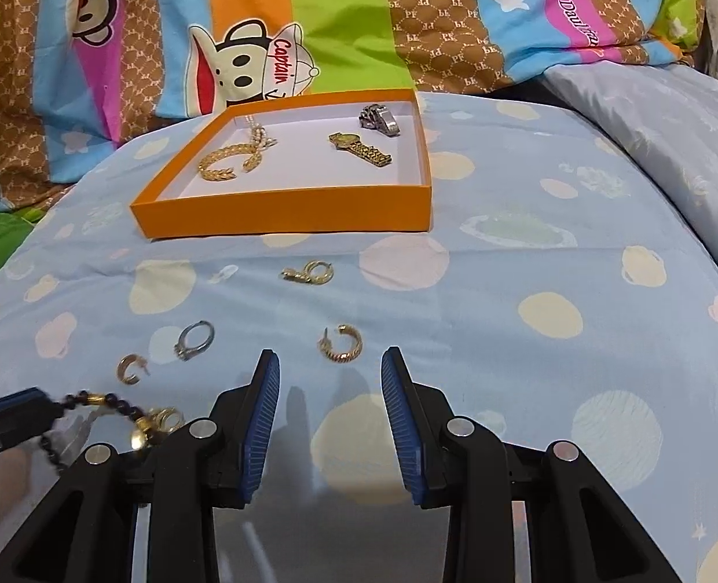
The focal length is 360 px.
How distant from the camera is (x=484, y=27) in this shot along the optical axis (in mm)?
409

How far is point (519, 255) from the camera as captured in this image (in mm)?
191

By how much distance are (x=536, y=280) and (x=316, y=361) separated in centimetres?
12.2

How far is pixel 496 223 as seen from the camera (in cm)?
21.2

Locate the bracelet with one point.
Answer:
(120,404)

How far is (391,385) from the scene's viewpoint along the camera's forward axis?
0.354 feet

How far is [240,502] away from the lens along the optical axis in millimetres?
64

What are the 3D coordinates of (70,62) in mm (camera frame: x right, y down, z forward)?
(-526, -421, 395)

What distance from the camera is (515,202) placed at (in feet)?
0.73

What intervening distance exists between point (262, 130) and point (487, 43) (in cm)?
34.6

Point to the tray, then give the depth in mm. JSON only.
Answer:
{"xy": [288, 216], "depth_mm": 213}

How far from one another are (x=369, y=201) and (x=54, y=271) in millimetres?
278

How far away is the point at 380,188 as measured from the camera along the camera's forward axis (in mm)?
192

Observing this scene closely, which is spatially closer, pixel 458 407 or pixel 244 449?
pixel 244 449

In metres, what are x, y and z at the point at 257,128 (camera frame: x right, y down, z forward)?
(-0.102, -0.167, 0.331)

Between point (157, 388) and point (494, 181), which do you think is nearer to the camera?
point (157, 388)

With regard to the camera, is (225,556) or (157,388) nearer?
(225,556)

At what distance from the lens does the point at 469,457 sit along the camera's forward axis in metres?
0.07

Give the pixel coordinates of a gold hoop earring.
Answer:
[341,344]

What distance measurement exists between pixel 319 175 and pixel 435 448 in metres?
0.24
